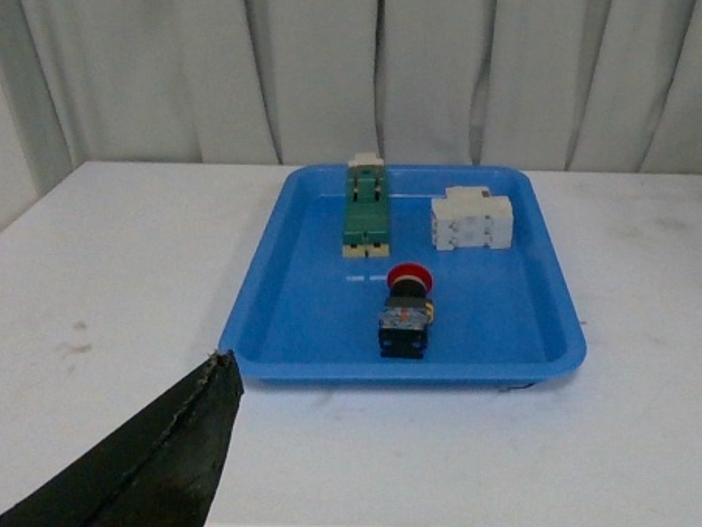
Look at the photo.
To center on the blue tray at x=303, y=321, the arm must translate left.
In the gripper's forward direction, the gap from the tips to the blue tray measures 33 cm.
